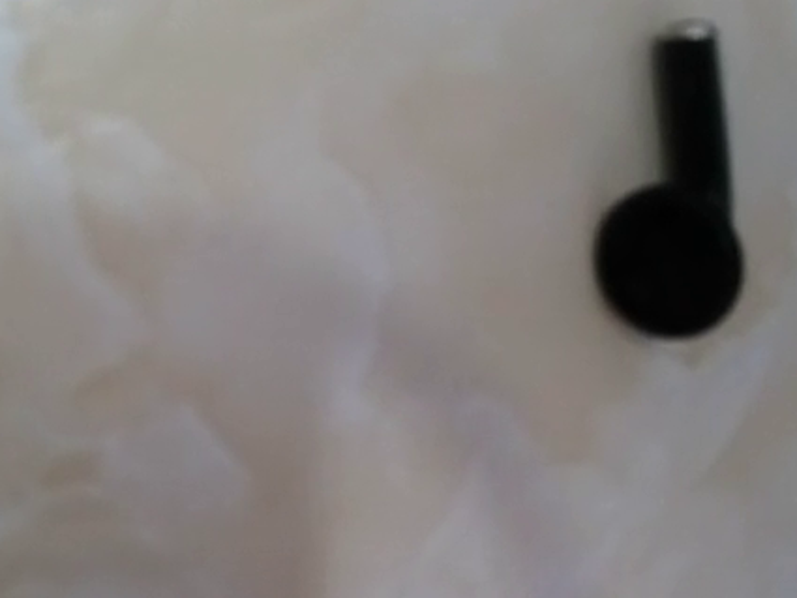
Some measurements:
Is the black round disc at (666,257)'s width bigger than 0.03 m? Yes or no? no
